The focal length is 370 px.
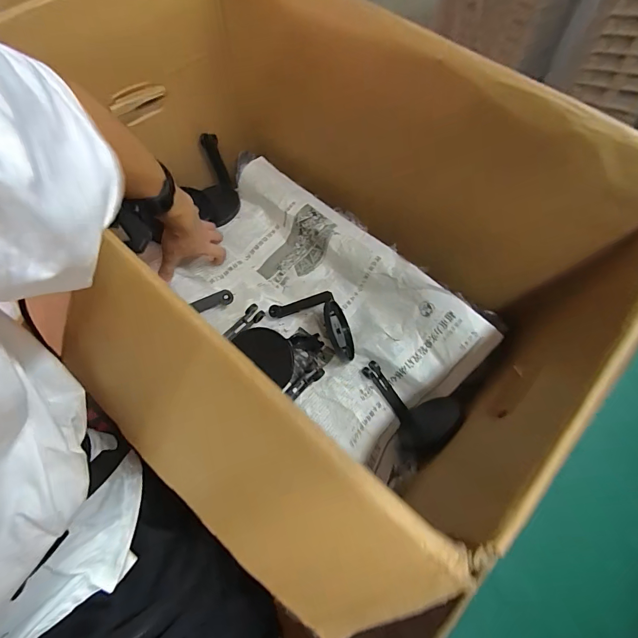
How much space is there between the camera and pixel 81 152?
0.240 metres

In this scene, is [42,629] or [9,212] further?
[42,629]

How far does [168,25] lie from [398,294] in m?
0.489

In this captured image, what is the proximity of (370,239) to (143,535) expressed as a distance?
493 millimetres

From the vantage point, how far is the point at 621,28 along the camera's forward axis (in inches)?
37.20

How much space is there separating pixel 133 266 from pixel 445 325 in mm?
435

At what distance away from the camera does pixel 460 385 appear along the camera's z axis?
1.825 feet

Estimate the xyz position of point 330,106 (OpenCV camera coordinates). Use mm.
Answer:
(18, -329, 569)

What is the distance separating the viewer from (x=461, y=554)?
0.611 ft

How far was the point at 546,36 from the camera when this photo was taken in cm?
113.4

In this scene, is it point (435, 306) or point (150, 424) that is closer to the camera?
point (150, 424)

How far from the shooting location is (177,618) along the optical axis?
0.378 m

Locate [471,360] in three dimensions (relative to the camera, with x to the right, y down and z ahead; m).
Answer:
(0.220, 0.060, 0.532)

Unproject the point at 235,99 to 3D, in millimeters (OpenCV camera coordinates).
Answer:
(-136, -357, 598)

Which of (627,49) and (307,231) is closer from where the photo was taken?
(307,231)

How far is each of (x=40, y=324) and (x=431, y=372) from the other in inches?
19.70

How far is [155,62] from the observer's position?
20.34 inches

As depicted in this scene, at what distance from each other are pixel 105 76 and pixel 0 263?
463 millimetres

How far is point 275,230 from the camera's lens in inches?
27.06

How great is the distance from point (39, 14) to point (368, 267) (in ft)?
1.641

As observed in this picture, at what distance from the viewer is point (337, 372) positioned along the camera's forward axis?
0.572m

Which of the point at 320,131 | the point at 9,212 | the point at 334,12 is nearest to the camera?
the point at 9,212

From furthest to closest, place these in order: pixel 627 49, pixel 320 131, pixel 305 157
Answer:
pixel 627 49, pixel 305 157, pixel 320 131
